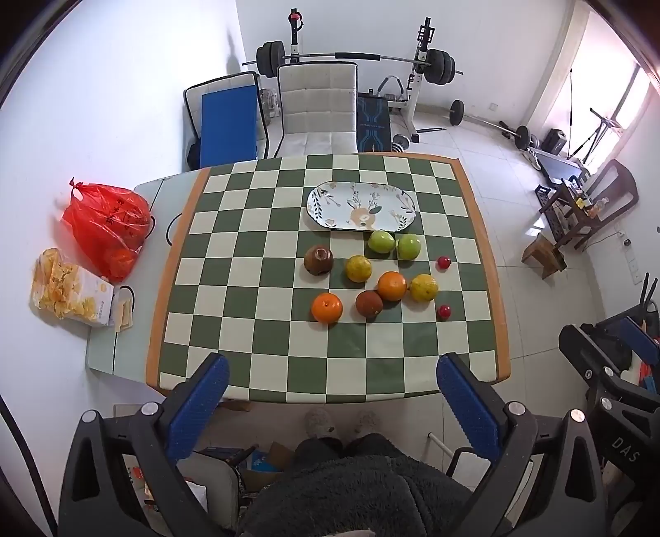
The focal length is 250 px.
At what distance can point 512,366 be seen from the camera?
1126 mm

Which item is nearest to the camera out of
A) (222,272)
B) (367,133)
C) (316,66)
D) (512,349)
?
(222,272)

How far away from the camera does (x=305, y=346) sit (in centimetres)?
50.4

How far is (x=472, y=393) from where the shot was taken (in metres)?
0.080

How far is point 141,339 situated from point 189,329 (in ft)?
0.534

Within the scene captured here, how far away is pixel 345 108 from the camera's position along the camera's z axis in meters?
1.092

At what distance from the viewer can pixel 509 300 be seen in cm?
128.8

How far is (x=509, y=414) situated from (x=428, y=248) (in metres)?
0.574

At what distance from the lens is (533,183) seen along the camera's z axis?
1.733 metres

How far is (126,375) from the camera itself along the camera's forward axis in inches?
18.09

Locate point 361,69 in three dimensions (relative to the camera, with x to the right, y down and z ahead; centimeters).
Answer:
(26.0, -187.6, 166.2)

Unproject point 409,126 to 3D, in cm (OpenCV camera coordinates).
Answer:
(69.7, -137.3, 188.8)

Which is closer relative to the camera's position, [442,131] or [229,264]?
[229,264]

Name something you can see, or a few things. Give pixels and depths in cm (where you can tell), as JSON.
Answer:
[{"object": "snack box", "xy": [72, 289]}, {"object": "red plastic bag", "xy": [107, 224]}, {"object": "barbell rack", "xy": [358, 56]}, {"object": "padded chair", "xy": [317, 107], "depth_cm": 109.4}, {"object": "oval patterned plate", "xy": [361, 205], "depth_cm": 63.3}]

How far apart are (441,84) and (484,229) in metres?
1.661

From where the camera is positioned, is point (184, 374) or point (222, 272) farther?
point (222, 272)

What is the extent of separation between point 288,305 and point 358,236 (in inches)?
9.15

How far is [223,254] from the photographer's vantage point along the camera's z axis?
0.588m
